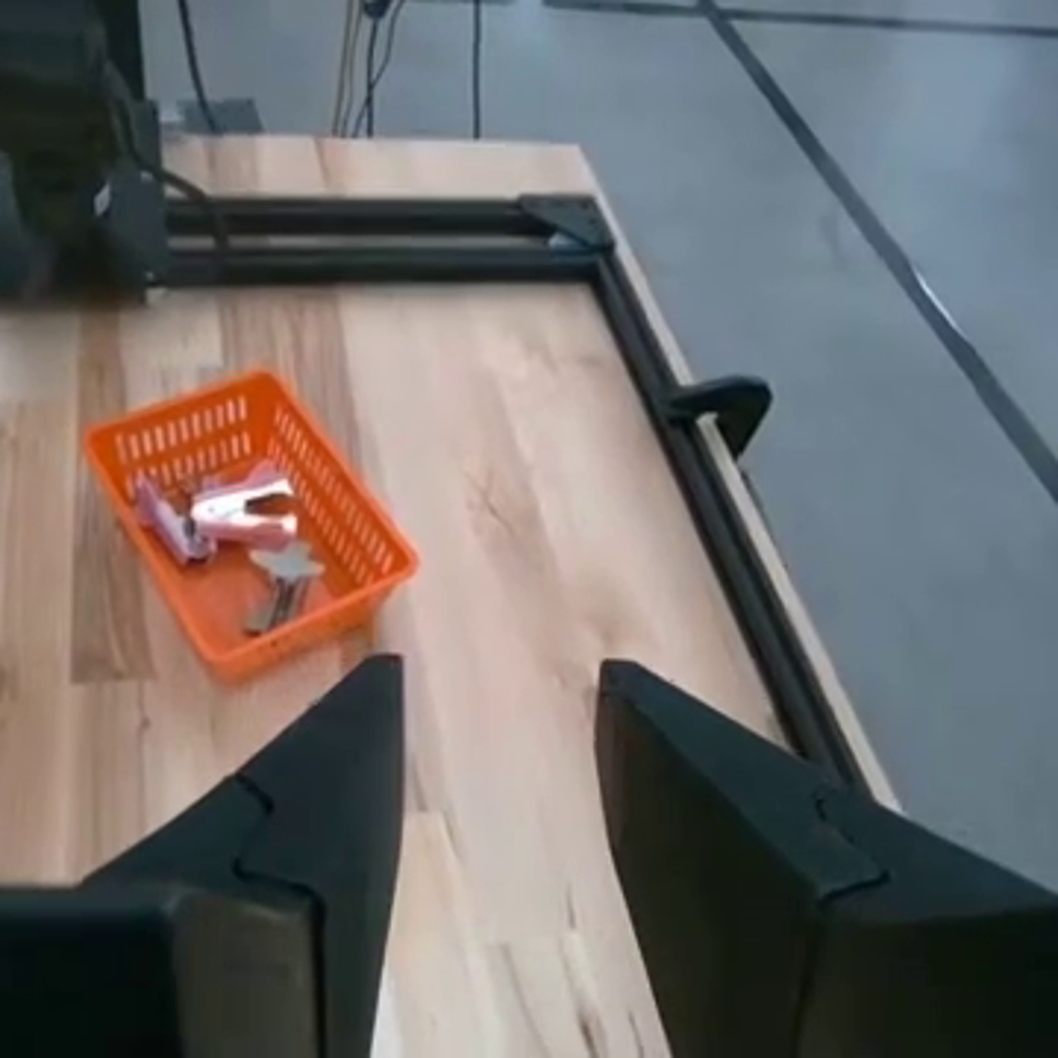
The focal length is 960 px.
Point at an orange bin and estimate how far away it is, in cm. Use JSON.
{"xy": [239, 424], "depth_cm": 53.6}
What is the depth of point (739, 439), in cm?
63.6
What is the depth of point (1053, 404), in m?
2.088
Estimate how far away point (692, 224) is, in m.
2.294
